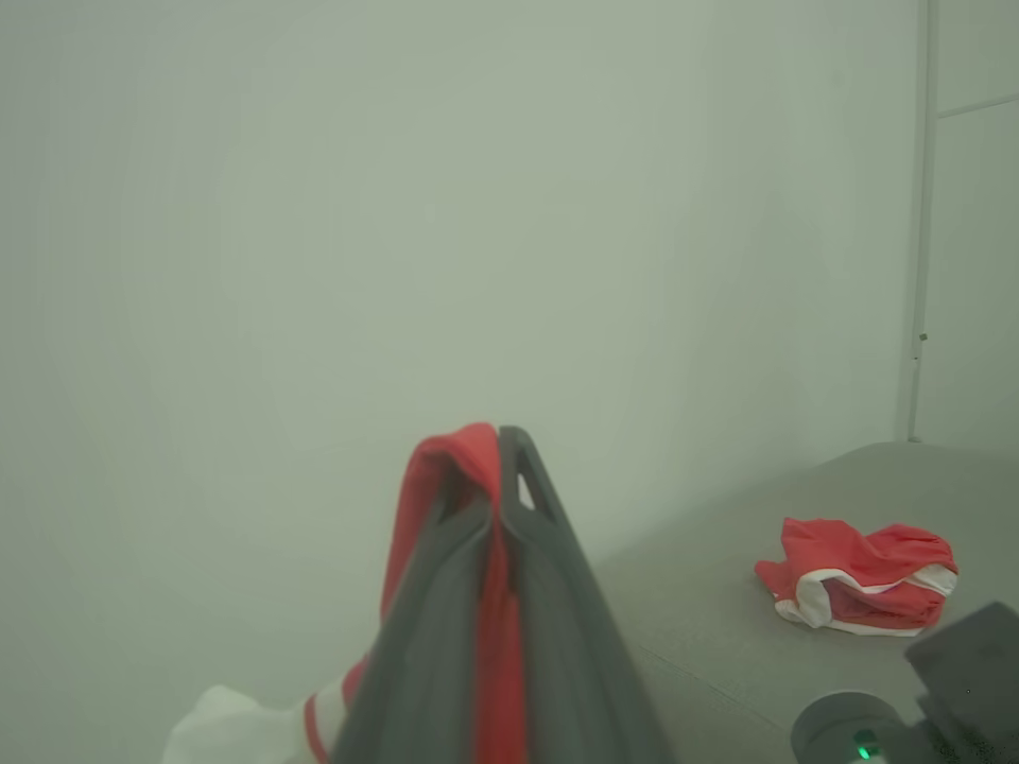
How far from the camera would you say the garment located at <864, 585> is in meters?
0.485
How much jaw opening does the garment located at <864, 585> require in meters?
0.102
